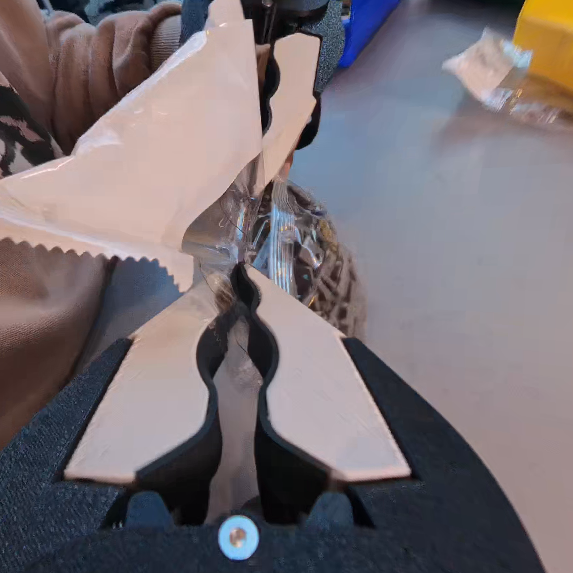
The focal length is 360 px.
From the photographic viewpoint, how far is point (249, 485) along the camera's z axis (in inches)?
6.73

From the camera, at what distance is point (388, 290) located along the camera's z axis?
23.7 centimetres

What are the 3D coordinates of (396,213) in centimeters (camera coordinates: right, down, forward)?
(7.9, -5.2, 28.4)

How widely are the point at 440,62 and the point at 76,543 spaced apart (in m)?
0.513

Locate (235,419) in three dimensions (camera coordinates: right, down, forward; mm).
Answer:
(-29, 74, 193)

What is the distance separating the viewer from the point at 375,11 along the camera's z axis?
479mm

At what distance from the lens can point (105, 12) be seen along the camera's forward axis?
4.060 meters

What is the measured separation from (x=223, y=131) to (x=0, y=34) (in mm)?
304

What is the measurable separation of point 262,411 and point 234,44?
0.118m

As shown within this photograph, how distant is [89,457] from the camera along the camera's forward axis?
0.061m

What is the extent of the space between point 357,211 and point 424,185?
56 millimetres

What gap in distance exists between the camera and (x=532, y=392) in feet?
0.610

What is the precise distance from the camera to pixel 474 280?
23.4 centimetres

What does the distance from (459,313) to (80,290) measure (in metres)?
0.248

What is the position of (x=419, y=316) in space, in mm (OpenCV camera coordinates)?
(76, 19, 221)

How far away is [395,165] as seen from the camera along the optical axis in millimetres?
322

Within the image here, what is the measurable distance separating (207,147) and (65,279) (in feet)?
0.618

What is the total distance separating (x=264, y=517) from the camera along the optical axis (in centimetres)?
16.0
